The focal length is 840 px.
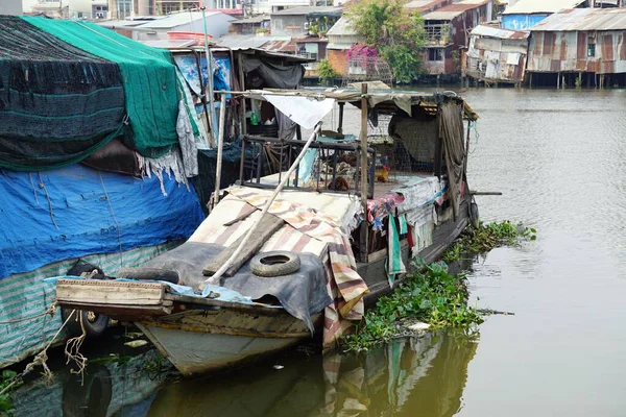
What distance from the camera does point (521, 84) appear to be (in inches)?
1873

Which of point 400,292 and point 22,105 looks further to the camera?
point 400,292

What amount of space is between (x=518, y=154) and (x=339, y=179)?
14.6m

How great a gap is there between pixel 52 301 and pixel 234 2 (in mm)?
59500

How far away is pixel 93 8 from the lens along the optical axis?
207 ft

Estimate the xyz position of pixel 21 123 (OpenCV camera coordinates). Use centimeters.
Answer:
(-293, -86, 841)

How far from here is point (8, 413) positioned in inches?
299

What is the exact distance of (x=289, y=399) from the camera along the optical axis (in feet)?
27.3

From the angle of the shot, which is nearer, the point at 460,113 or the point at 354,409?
the point at 354,409

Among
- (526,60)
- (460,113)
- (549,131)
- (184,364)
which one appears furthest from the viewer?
(526,60)

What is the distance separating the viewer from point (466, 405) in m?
8.42

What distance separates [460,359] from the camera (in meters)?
9.43

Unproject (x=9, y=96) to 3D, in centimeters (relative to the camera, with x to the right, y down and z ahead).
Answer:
(-300, -111, 828)

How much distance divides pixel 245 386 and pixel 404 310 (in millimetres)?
2547

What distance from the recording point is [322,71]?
49125mm

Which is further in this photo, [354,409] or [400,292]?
[400,292]

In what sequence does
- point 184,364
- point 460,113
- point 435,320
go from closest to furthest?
point 184,364 → point 435,320 → point 460,113

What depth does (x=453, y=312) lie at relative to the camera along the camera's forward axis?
10.1 meters

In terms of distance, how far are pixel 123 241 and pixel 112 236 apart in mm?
206

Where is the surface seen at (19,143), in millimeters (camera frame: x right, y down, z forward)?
(-2951, -655, 8398)

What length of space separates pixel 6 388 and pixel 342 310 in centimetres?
336

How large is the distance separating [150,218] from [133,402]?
8.82ft

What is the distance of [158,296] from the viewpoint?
691 centimetres
